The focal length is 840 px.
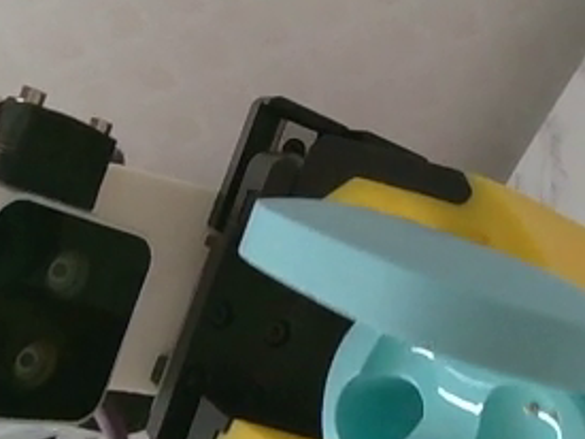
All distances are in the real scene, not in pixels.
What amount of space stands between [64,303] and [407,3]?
58.7 centimetres

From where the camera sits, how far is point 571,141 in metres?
0.662

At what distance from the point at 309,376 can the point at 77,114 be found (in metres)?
0.543

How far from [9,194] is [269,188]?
0.054 meters

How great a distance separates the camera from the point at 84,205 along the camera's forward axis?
0.168m

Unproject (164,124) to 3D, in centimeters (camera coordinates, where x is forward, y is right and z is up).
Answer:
(70.4, -10.6, 7.8)

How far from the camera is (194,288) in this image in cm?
19.3

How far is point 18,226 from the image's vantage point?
0.469ft

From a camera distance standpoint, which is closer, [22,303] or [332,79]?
[22,303]

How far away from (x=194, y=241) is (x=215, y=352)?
26 mm

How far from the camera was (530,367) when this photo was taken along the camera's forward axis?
0.296 ft

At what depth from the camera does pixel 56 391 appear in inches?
6.23

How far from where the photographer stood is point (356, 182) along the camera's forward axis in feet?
0.522

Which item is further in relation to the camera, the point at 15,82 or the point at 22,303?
the point at 15,82

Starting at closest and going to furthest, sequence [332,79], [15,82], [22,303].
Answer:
1. [22,303]
2. [15,82]
3. [332,79]

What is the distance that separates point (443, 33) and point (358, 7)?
0.261 feet

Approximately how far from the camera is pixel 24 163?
0.156m

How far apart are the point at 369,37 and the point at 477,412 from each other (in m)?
0.608

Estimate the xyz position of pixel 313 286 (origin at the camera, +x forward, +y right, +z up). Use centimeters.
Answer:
(10.1, 0.3, -0.8)

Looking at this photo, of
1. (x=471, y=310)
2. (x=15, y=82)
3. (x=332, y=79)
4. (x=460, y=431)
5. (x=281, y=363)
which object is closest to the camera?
(x=471, y=310)

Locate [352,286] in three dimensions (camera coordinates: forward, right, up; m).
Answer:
(0.097, 0.007, -0.008)

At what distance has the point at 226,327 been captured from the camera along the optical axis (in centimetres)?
18.4

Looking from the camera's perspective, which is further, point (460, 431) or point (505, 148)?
point (505, 148)
